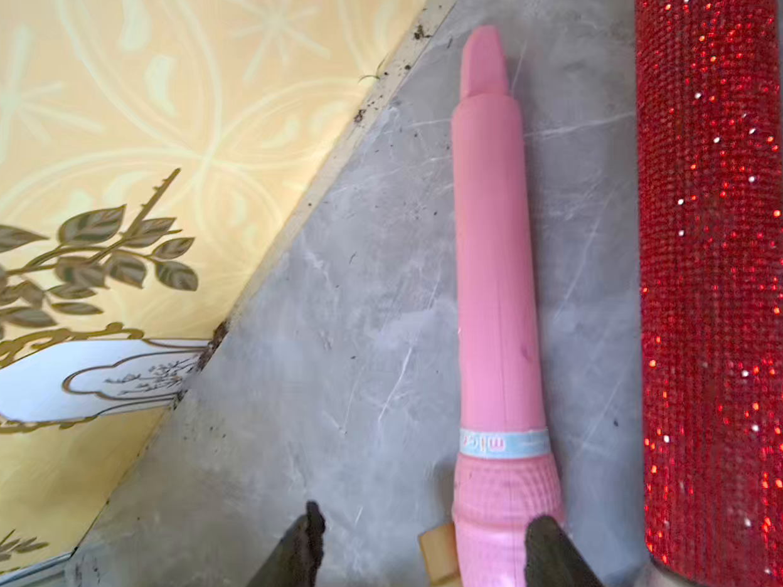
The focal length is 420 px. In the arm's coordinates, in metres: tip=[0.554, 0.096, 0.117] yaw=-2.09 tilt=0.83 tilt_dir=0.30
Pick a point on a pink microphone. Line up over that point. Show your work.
Pink microphone: pixel (493, 285)
Where the gripper would land: (575, 440)
Gap right in the image ≈ -0.022 m
Gap up in the image ≈ 0.060 m
Image right, in the arm's axes = (cos(yaw), sin(yaw)) = (cos(-2.09), sin(-2.09)) = (-0.496, -0.868)
Image up, in the arm's axes = (-sin(yaw), cos(yaw)) = (0.868, -0.496)
Move = gap right · image right + gap up · image up = -0.022 · (-0.496, -0.868) + 0.060 · (0.868, -0.496) = (0.063, -0.011) m
Goal = tip + move = (0.554, 0.096) + (0.063, -0.011) = (0.617, 0.085) m
Distance to move = √(0.063² + (-0.011)²) = 0.064 m
Lined up already (within 0.02 m)? 0.064 ≥ 0.02, so no
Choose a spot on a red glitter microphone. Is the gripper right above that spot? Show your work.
Red glitter microphone: pixel (714, 245)
Where the gripper would land: (575, 440)
Gap right in the image ≈ 0.052 m
Gap up in the image ≈ 0.066 m
Image right, in the arm's axes = (cos(yaw), sin(yaw)) = (cos(-2.09), sin(-2.09)) = (-0.496, -0.868)
Image up, in the arm's axes = (-sin(yaw), cos(yaw)) = (0.868, -0.496)
Move = gap right · image right + gap up · image up = 0.052 · (-0.496, -0.868) + 0.066 · (0.868, -0.496) = (0.031, -0.078) m
Goal = tip + move = (0.554, 0.096) + (0.031, -0.078) = (0.585, 0.018) m
Distance to move = √(0.031² + (-0.078)²) = 0.084 m
Lined up (within 0.02 m)? 0.084 ≥ 0.02, so no
